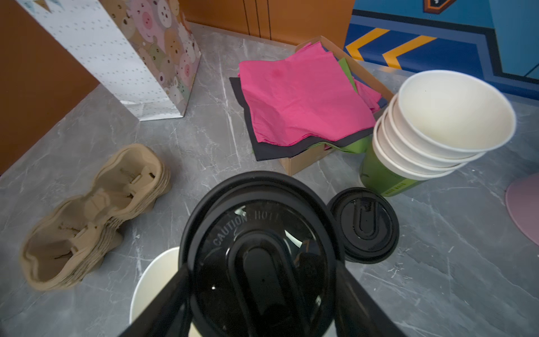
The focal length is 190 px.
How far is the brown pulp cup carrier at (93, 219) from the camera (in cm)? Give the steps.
True size ≈ 9.7 cm
Opposite edges: (73, 197), (116, 246)
Size in pixels = √((116 − 73)² + (246 − 197)²) = 65 px
Distance from the camera = focal length × true size / size in pixels = 190 × 9.7 / 65 = 28.4 cm
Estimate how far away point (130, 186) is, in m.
0.339
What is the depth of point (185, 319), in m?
0.067
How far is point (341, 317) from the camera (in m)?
0.067
